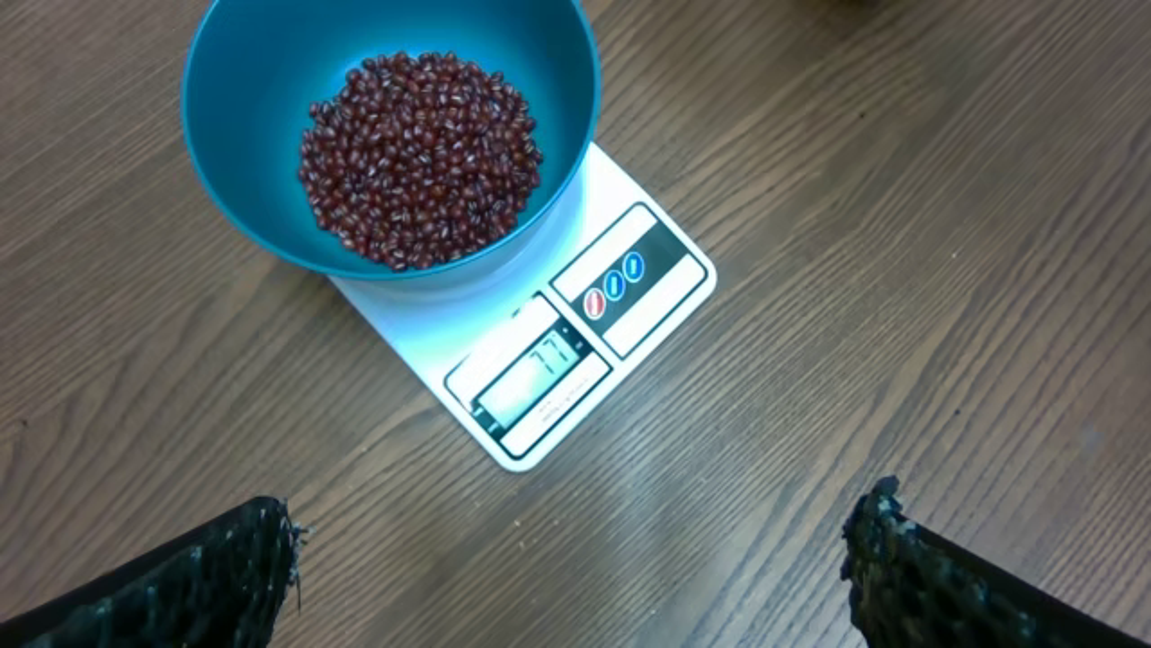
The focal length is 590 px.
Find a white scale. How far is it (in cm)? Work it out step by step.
Position in the image: (522, 339)
Edges: (424, 380), (637, 185)
Apparent size = √((637 − 424)² + (380 − 185)²) = 289 px
Actual size ≈ 15.2 cm
Depth = focal length × actual size ÷ apparent size = 590 × 15.2 ÷ 289 = 31.0 cm
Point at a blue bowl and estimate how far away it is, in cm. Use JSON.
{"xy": [277, 47], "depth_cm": 26.9}
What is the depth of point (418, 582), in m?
0.29
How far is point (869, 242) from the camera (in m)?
0.34
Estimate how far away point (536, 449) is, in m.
0.29
